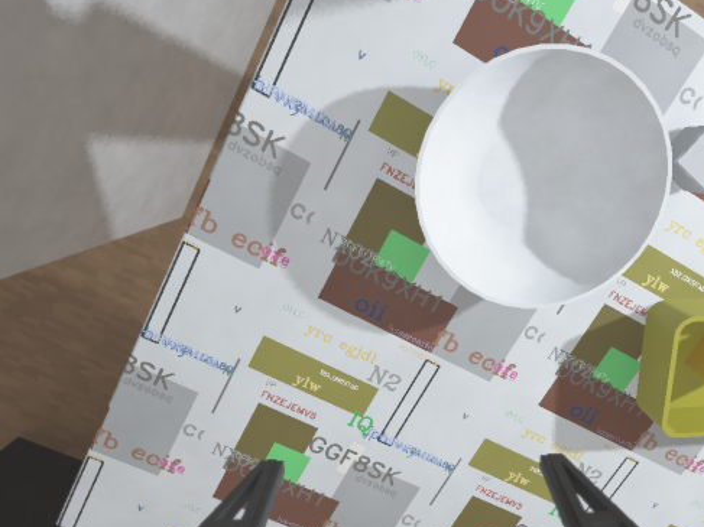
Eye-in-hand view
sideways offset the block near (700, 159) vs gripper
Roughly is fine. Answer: 8 inches right
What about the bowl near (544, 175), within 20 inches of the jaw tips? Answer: yep
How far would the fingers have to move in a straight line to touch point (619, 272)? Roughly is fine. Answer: 10 inches
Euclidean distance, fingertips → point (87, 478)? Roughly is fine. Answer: 16 inches
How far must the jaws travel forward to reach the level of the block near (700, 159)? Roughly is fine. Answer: 8 inches
